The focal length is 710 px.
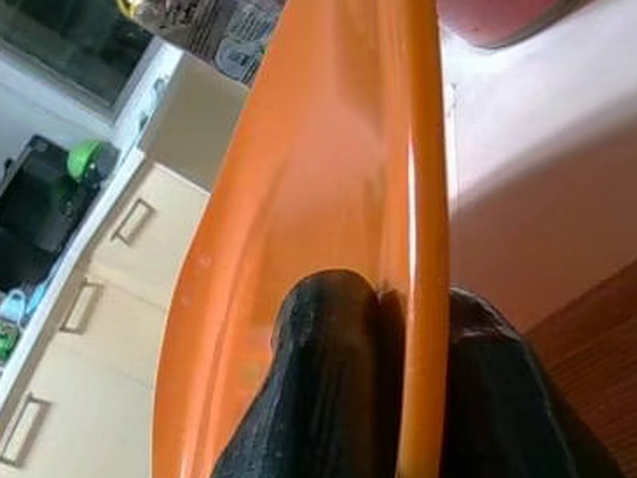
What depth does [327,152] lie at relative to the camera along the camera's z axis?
0.170m

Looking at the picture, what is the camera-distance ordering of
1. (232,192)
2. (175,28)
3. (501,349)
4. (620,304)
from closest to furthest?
(501,349), (620,304), (232,192), (175,28)

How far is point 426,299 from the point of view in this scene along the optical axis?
0.221 ft

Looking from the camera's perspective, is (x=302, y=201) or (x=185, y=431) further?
(x=185, y=431)

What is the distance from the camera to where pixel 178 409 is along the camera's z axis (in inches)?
9.41

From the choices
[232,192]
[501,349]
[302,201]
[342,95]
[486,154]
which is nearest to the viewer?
[501,349]

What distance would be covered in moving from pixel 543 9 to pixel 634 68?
5.7cm

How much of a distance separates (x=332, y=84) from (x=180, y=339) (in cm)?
12.7

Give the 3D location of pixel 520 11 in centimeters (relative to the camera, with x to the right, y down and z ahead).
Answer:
(6.3, -7.1, 22.0)

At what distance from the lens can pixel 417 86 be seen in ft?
0.258

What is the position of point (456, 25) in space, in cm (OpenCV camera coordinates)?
(4.7, -7.3, 24.1)

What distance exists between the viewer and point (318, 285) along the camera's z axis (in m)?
0.083

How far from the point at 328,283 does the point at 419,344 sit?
0.064ft

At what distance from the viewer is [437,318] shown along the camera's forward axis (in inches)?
2.63

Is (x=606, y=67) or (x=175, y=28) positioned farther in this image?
(x=175, y=28)

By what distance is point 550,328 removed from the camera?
14.2cm

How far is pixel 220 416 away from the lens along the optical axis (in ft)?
0.700

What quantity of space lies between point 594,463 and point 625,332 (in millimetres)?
68

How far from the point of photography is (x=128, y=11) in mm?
371

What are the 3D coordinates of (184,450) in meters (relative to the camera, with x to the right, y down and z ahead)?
(-0.043, 0.069, 0.225)

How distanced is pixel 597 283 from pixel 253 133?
0.125 m

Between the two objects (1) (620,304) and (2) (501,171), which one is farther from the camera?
(2) (501,171)

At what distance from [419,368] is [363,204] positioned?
0.083 meters
